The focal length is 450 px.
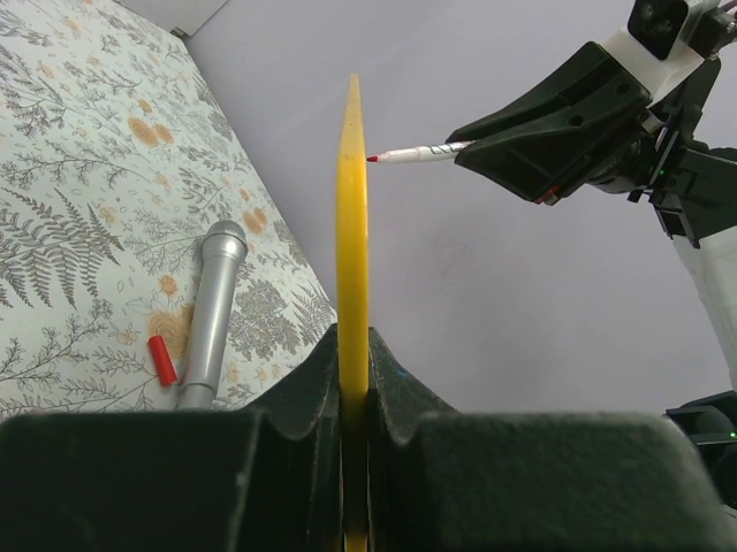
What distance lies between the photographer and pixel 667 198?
14.80 inches

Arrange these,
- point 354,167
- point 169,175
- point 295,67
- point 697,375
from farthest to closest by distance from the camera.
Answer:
point 295,67 → point 697,375 → point 169,175 → point 354,167

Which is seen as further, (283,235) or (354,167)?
(283,235)

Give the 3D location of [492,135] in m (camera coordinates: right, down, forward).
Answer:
(0.088, -0.096, 0.299)

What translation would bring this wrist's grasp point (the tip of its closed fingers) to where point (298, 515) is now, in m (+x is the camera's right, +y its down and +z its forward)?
(-0.005, 0.008, -0.100)

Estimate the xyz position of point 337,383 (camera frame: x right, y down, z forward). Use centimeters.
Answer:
(-0.4, 2.2, 9.4)

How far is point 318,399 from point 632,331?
0.72 m

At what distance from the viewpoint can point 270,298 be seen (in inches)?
22.84

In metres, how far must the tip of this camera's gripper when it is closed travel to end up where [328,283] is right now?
0.62

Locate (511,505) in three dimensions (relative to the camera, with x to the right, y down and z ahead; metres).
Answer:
(0.010, 0.015, 0.030)

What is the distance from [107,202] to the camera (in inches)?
16.13

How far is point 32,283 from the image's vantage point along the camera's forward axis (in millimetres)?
307

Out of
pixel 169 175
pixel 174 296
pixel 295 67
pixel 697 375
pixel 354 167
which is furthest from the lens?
pixel 295 67

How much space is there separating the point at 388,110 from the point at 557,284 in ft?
1.25

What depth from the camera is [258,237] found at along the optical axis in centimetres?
64.1

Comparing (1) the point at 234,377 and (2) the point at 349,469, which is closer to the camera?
(2) the point at 349,469

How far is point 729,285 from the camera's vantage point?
1.227 ft

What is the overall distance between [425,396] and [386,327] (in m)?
0.68

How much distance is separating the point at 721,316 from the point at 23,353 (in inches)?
21.10

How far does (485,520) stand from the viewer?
3.0cm

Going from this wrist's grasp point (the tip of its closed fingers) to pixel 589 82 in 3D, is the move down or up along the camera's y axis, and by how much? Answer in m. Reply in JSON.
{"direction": "up", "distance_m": 0.154}

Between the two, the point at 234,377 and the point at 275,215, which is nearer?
the point at 234,377

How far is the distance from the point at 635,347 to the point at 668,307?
2.92 inches

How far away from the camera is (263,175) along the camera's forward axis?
0.78 metres

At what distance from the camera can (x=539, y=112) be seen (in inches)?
12.16

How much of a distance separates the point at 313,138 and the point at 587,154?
1.707 ft

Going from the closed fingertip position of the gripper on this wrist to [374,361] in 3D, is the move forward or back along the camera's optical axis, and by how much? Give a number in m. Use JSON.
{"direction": "back", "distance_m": 0.044}
